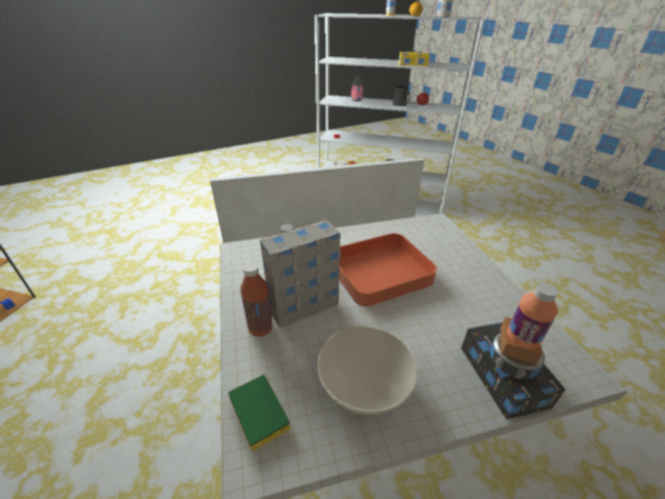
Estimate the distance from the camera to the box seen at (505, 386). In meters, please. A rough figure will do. The depth of the box seen at (505, 386) is 0.61 m.
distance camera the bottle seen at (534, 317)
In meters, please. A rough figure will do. Relative to the camera, the bottle seen at (534, 317) sits at a depth of 0.56 m.
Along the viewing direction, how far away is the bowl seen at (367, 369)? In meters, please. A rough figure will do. Seen from the camera, the bowl seen at (367, 369) lies at a depth of 0.70 m.
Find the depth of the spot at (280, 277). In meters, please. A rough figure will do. From the viewpoint of this photo, the spot at (280, 277) is 0.71 m away.
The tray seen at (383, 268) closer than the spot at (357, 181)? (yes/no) Yes
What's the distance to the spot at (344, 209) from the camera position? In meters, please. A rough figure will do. The range from the camera to the spot at (344, 209) is 1.35 m.
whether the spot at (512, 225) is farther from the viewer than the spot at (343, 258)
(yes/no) Yes
